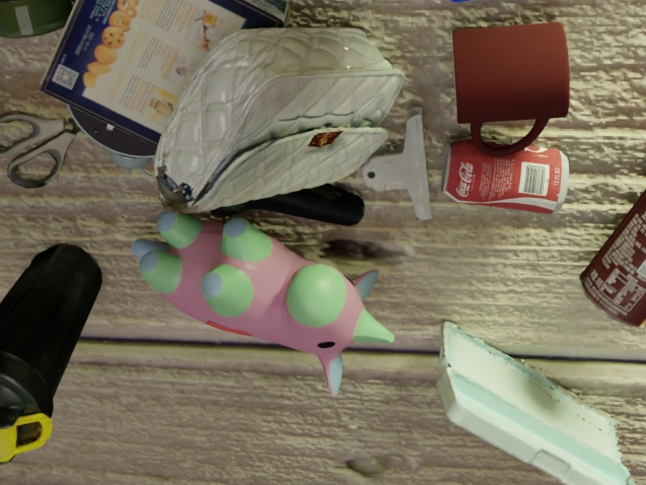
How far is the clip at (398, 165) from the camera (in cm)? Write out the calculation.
Endpoints: (414, 107), (425, 220)
Actual size ≈ 9.6 cm
Apparent size = √((425 - 414)² + (220 - 107)²) = 114 px
Focal length ≈ 930 px
Depth = focal length · actual size / apparent size = 930 · 9.6 / 114 = 78.3 cm
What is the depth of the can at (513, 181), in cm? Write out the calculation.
Endpoints: (443, 169), (568, 182)
Actual size ≈ 10.3 cm
Apparent size = √((568 - 443)² + (182 - 169)²) = 126 px
Depth = focal length · actual size / apparent size = 930 · 10.3 / 126 = 76.0 cm
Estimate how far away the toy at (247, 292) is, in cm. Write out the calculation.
Endpoints: (160, 216), (391, 342)
Actual size ≈ 23.3 cm
Apparent size = √((391 - 160)² + (342 - 216)²) = 263 px
Depth = focal length · actual size / apparent size = 930 · 23.3 / 263 = 82.4 cm
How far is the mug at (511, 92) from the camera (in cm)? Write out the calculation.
Endpoints: (512, 25), (512, 154)
Actual size ≈ 10.0 cm
Apparent size = 154 - 25 = 129 px
Depth = focal length · actual size / apparent size = 930 · 10.0 / 129 = 72.1 cm
